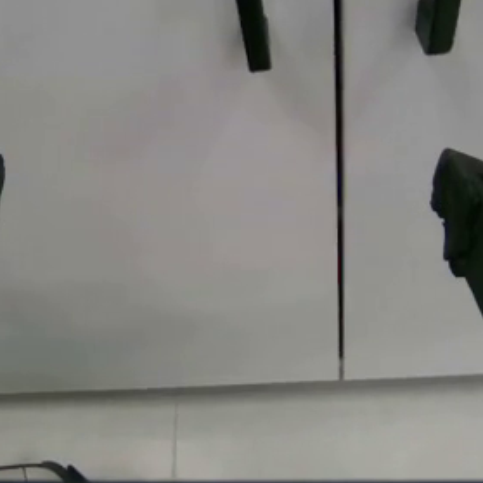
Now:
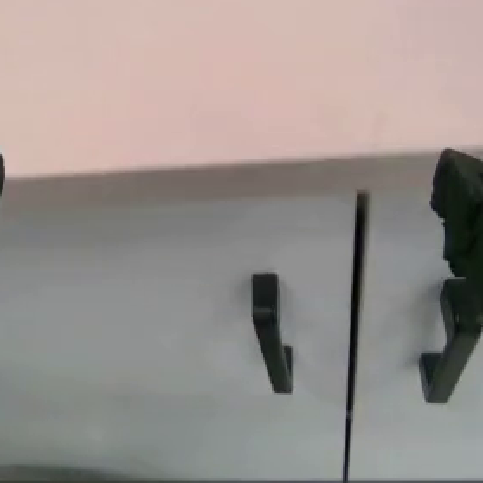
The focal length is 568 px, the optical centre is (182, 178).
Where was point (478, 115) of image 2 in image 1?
out of view
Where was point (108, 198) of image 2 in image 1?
out of view
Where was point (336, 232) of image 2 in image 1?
out of view
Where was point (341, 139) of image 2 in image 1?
out of view
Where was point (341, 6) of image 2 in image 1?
out of view
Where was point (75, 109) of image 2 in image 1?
out of view
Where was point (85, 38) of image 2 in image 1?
out of view
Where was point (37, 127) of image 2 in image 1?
out of view
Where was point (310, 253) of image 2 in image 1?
out of view
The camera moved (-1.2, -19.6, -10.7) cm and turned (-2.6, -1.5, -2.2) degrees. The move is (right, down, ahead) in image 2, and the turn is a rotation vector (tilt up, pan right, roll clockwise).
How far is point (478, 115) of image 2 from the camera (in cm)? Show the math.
Match in image 1: out of view, so can't triangulate
Estimated depth ≈ 17.2 cm
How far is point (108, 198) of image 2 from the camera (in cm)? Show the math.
Match in image 1: out of view, so can't triangulate
Estimated depth ≈ 19.6 cm
